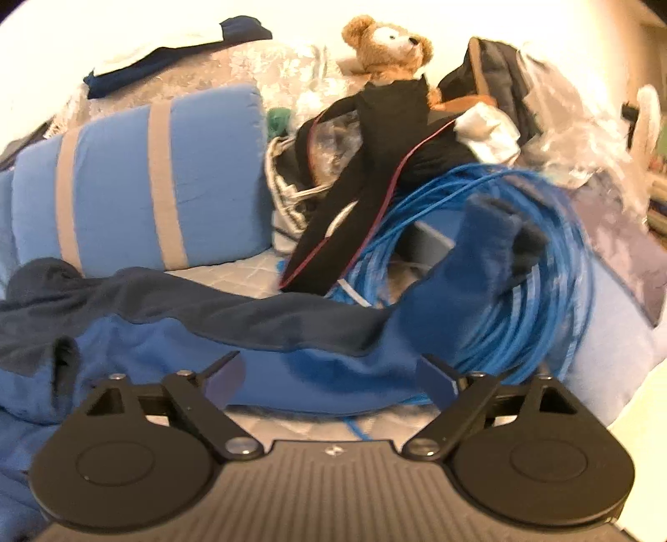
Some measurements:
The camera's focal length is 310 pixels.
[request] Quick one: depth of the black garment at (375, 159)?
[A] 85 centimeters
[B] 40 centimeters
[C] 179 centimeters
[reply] B
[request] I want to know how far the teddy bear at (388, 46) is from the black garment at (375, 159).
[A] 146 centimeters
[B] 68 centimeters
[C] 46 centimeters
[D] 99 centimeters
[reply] C
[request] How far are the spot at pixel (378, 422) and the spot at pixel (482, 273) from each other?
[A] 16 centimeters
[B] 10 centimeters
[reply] A
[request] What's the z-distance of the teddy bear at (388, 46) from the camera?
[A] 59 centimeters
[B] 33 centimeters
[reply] A
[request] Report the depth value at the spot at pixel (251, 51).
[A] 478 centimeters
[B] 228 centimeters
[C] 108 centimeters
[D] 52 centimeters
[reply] D
